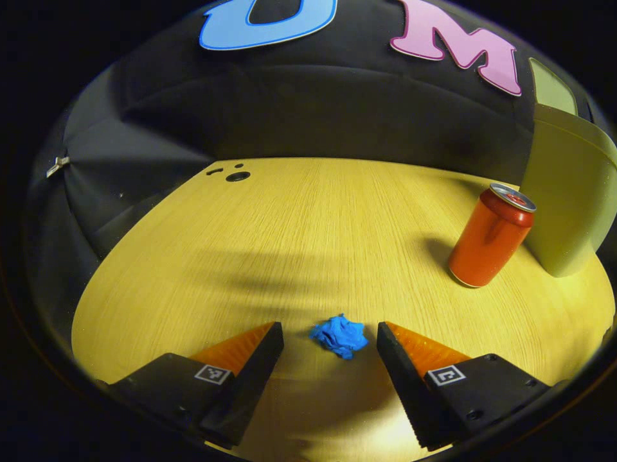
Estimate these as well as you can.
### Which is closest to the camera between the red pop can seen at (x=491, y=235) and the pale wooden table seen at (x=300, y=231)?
the red pop can

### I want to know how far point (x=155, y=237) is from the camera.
roughly 246 mm

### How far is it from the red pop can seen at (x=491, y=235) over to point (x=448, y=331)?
roughly 106 mm

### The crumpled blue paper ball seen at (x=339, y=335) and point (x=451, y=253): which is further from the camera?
point (x=451, y=253)

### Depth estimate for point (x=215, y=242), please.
roughly 236 mm

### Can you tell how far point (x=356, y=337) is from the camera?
roughly 126 mm

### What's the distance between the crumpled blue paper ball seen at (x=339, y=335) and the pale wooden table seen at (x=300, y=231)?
roughly 154 mm

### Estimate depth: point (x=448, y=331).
roughly 127 mm

